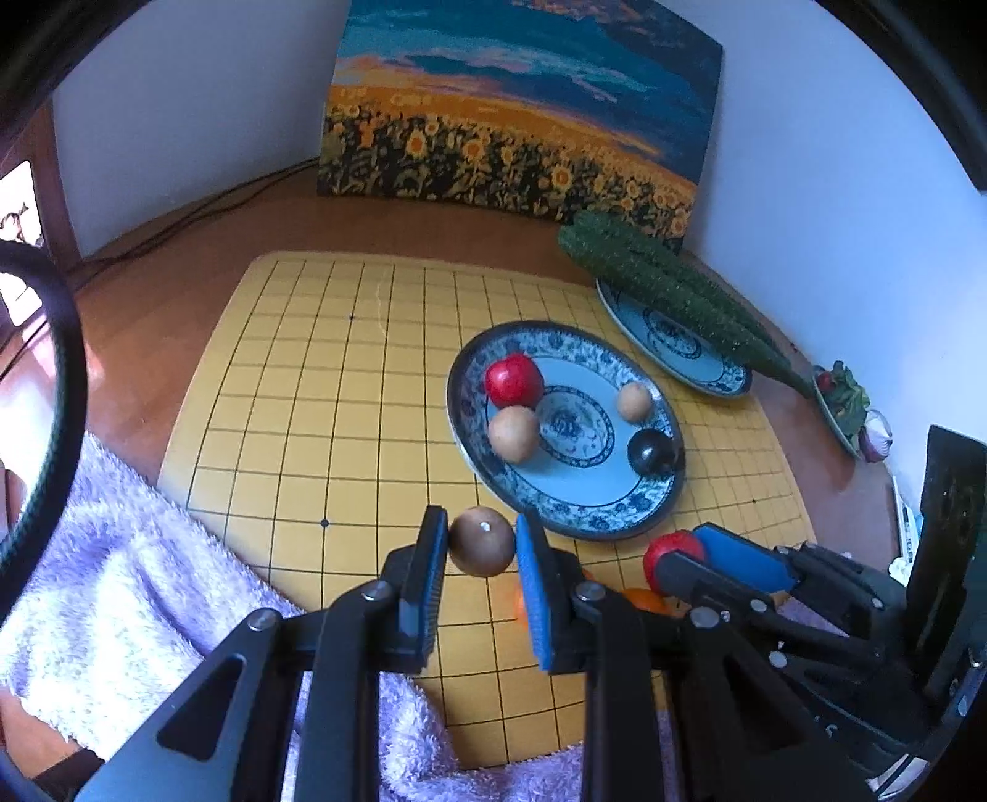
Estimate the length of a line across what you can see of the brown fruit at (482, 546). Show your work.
True size ≈ 2.4 cm
Edges: (482, 506), (482, 578)
Size in pixels = 578 − 506 = 72 px
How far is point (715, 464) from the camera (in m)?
0.234
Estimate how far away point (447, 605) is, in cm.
14.5
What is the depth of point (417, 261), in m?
0.281
